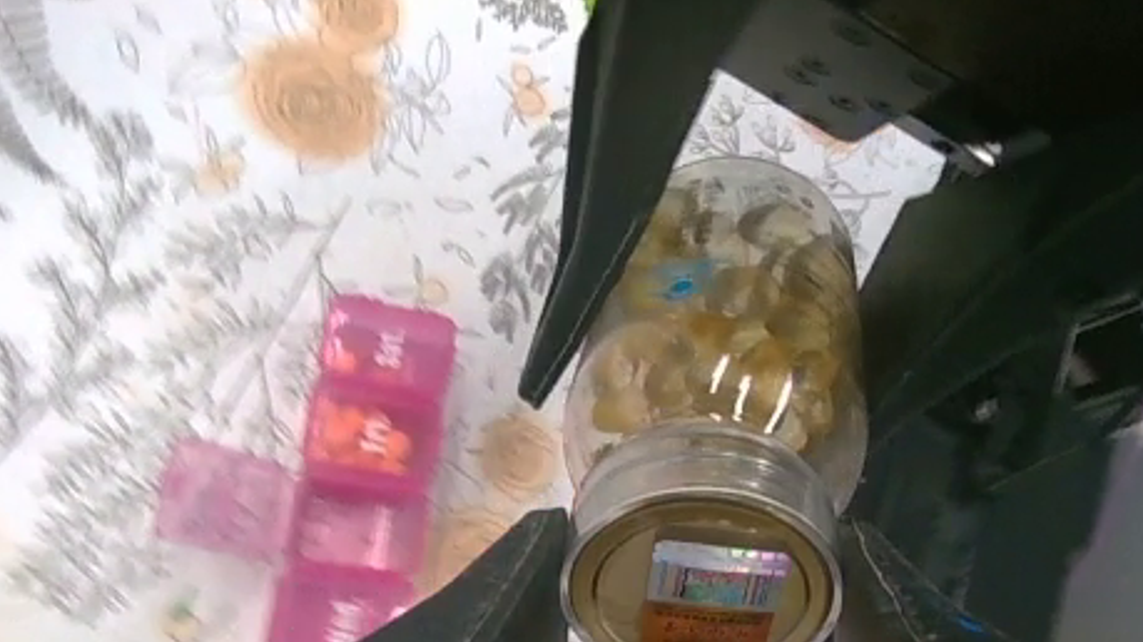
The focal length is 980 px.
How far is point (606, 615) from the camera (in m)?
0.135
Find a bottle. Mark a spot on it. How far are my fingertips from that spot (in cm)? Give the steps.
Where the fingertips would meet: pixel (703, 540), depth ≈ 14.9 cm
Bottle: pixel (718, 426), depth ≈ 13.8 cm
Forward = object depth - fingertip depth = 13.8 - 14.9 = -1.1 cm
Right of the fingertips ≈ 0.2 cm
Down from the fingertips ≈ -1.7 cm
Total distance = sqrt(forward^2 + right^2 + down^2) = sqrt((-1.1)^2 + 0.2^2 + (-1.7)^2) = 2.0 cm
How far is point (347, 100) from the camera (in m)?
0.340
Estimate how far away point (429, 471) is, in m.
0.302
